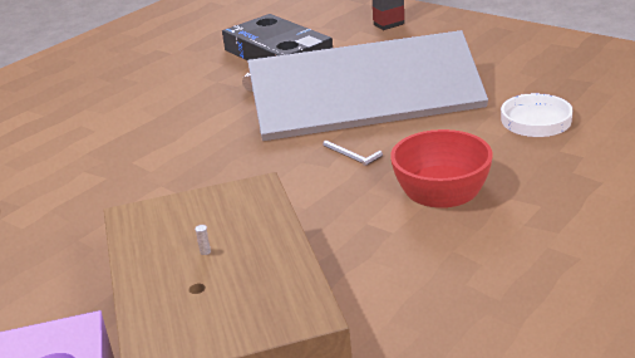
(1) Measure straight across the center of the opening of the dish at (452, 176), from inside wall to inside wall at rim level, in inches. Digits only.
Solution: 2.3
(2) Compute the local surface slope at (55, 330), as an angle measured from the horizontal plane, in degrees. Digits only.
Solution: 0
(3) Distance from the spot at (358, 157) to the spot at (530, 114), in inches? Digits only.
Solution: 5.4
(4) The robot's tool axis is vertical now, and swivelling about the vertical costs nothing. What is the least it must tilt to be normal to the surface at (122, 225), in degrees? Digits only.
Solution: 0
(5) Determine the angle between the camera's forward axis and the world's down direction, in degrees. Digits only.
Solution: 59
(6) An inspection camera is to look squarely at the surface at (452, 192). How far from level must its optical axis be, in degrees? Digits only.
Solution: 17
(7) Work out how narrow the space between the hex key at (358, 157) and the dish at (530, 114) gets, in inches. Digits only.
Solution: 3.7
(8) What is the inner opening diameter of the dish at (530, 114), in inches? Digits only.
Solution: 1.9
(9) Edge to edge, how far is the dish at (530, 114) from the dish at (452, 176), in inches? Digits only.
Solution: 2.3
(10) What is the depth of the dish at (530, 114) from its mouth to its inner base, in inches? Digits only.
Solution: 0.3
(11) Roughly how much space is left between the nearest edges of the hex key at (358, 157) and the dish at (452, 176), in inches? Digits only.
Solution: 1.1
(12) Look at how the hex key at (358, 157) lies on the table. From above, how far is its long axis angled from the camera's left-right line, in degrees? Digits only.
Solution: 47
